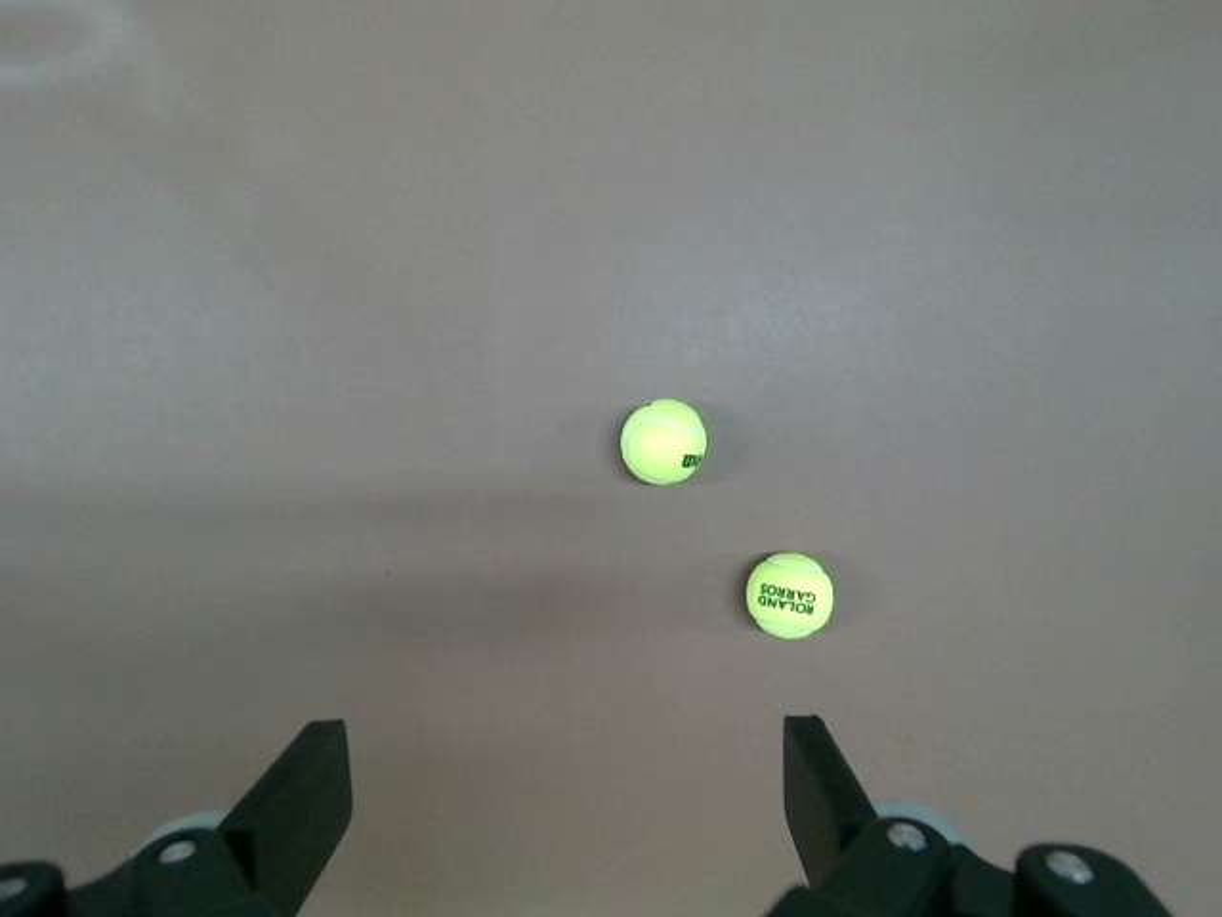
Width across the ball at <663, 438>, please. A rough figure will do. About 65 millimetres.
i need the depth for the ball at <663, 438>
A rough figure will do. About 566 millimetres.
